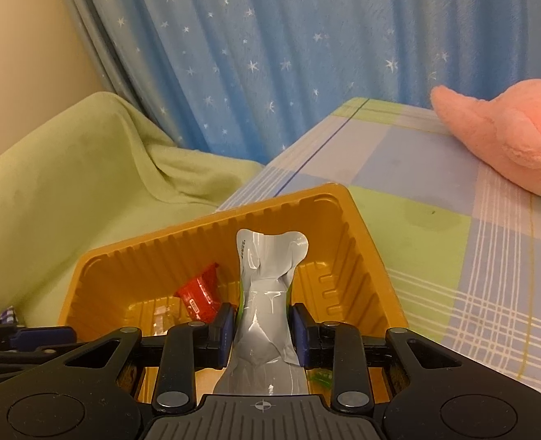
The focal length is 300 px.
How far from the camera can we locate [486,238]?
25.2cm

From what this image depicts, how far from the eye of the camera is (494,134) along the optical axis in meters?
0.267

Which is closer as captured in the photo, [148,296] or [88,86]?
[148,296]

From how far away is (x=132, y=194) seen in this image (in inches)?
42.16

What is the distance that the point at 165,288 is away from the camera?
28.8 centimetres

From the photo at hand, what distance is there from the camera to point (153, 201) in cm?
107.8

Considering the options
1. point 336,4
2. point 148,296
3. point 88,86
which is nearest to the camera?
point 148,296

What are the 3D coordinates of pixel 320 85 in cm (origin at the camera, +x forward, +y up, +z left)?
(64.6, 30.5, -11.4)

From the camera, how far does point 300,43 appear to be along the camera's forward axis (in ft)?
1.959

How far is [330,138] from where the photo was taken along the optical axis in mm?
448

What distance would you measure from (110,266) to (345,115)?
432 millimetres

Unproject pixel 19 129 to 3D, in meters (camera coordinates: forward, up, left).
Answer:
(0.856, 0.368, 0.956)

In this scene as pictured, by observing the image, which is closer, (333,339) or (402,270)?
(333,339)

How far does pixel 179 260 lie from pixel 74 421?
237mm

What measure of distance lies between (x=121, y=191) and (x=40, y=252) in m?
0.376

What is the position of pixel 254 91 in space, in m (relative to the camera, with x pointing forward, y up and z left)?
(0.747, 0.331, 0.041)

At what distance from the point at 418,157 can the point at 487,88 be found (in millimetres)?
283

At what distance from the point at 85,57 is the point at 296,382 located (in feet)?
4.599

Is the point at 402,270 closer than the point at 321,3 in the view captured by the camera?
Yes

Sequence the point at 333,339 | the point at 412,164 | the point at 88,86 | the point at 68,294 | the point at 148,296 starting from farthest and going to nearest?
the point at 88,86 → the point at 412,164 → the point at 148,296 → the point at 68,294 → the point at 333,339

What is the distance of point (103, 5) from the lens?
2.458ft

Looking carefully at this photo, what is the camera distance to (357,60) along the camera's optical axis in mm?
541

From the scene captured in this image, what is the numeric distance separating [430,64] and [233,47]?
45.5cm
